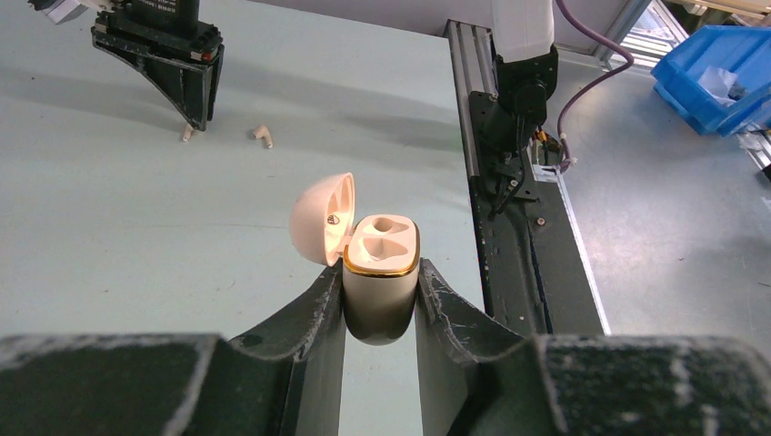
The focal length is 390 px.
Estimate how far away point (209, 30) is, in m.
0.398
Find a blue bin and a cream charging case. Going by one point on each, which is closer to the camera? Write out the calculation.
Blue bin: at (729, 47), depth: about 68.4 cm
Cream charging case: at (375, 245), depth: about 11.6 cm
Depths: 11.6 < 68.4
Closer to the camera: cream charging case
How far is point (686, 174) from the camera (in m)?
0.579
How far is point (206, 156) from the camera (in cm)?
43.3
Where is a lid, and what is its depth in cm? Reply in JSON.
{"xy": [322, 213], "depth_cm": 10.8}
